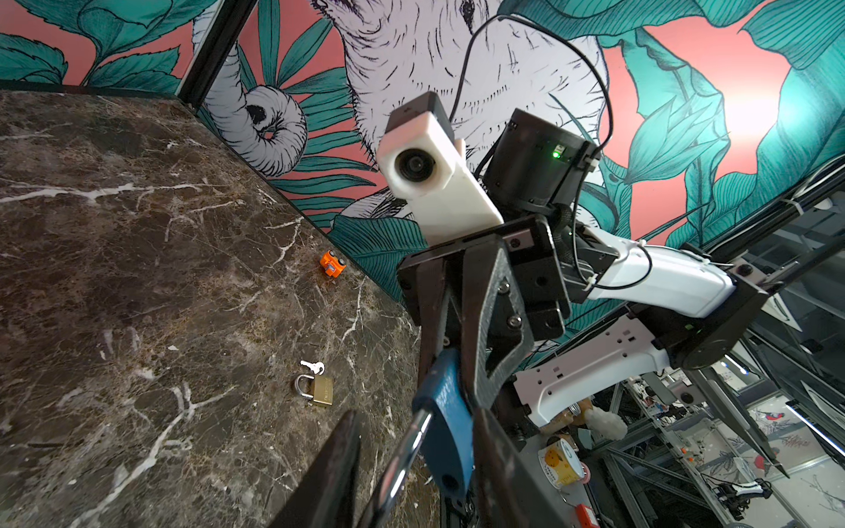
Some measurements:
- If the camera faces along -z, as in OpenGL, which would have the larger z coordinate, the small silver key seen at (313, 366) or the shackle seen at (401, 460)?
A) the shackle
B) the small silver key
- A
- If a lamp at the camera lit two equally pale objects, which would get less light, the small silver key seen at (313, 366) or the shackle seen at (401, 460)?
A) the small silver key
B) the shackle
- A
